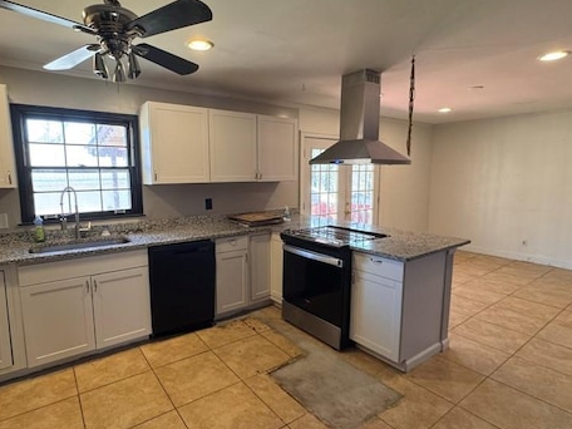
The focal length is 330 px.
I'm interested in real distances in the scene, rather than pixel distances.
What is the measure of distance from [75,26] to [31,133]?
179 cm

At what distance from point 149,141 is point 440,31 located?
2430 mm

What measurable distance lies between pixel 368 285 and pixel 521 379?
4.03 ft

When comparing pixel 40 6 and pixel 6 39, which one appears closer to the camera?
pixel 40 6

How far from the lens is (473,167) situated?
6222mm

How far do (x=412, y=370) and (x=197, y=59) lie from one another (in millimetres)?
2949

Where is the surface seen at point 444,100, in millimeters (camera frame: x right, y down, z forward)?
(1984, -1450, 4472)

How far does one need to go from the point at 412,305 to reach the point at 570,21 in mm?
2031

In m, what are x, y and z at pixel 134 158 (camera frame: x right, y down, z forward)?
(-1.53, -0.56, 3.19)

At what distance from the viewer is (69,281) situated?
231 centimetres

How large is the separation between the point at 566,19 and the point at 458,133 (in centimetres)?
441

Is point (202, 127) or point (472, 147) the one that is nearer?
point (202, 127)

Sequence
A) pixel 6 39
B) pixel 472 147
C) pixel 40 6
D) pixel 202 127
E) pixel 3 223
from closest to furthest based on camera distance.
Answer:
pixel 40 6
pixel 6 39
pixel 3 223
pixel 202 127
pixel 472 147

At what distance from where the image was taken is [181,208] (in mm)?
3513

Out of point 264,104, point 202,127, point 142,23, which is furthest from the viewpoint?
point 264,104

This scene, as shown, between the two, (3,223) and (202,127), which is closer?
(3,223)

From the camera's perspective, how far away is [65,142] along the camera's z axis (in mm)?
2807

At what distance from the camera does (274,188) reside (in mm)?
4320

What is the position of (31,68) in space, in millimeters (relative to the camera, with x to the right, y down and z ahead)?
(-2121, -1216, 2568)

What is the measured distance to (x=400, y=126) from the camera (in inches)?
233

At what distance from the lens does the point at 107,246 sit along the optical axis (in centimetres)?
261

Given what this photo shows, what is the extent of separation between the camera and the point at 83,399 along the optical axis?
2.07 m

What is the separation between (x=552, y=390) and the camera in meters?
2.46
